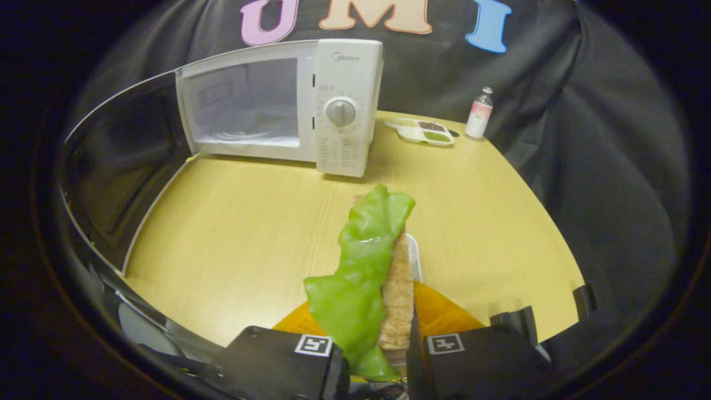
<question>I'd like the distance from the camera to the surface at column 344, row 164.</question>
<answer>around 343 millimetres</answer>
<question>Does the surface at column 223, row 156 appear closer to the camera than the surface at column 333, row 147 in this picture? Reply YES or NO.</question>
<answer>NO</answer>
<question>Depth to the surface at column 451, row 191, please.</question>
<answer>around 360 millimetres</answer>
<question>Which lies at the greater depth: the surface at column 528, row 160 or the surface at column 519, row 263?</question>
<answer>the surface at column 528, row 160</answer>
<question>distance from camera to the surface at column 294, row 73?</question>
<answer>around 264 millimetres</answer>
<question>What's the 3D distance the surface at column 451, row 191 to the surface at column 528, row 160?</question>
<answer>around 668 millimetres</answer>
